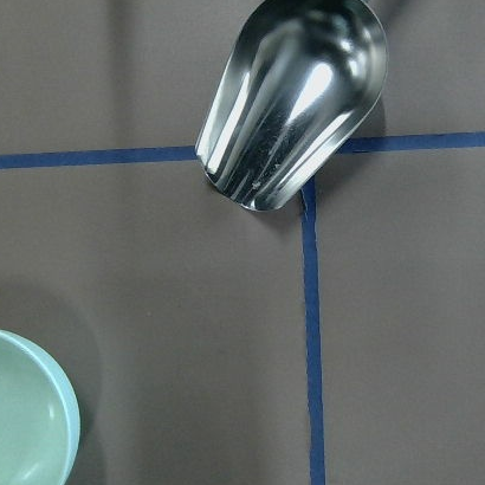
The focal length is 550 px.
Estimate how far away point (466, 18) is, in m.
0.373
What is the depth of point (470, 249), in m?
0.366
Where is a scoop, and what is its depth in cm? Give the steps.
Position in the image: (303, 78)
Edge pixels: (234, 46), (373, 106)
Size in the image = √((373 − 234)² + (106 − 46)²) = 151 px
Real size ≈ 9.6 cm
Depth = focal length × real size / size in the image = 550 × 9.6 / 151 = 35.0 cm
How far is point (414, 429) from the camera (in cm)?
36.2
